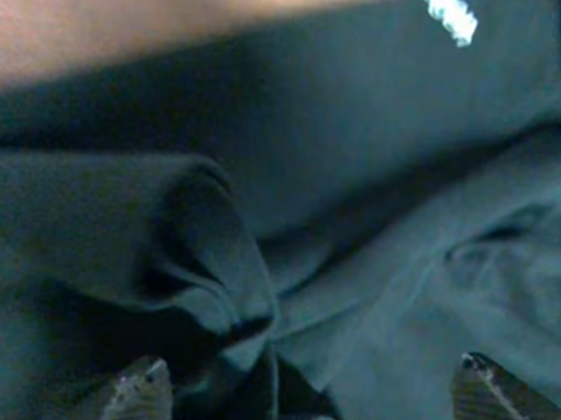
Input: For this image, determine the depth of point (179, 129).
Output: 19.8 centimetres
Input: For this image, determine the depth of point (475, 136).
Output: 23.1 centimetres
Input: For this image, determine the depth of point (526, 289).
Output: 21.7 centimetres
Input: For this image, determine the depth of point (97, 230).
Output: 17.8 centimetres
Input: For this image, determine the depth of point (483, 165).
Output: 22.1 centimetres
